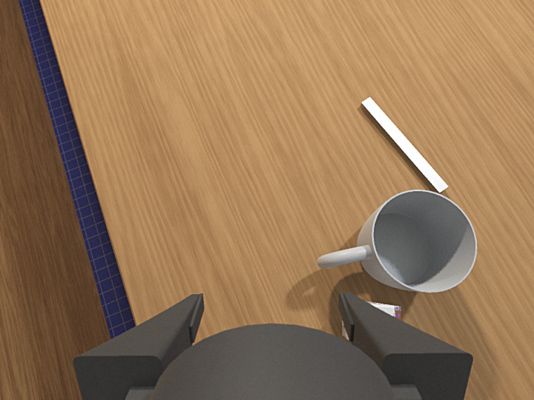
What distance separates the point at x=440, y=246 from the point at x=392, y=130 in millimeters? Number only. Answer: 114
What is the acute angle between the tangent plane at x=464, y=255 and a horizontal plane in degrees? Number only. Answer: 89
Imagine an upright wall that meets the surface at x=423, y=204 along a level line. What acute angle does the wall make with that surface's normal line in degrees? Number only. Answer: 87
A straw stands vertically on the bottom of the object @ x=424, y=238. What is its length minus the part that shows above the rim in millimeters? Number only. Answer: 57
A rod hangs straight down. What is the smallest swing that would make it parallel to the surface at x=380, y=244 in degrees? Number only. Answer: 90
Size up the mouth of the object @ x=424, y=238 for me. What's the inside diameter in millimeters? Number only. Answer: 70
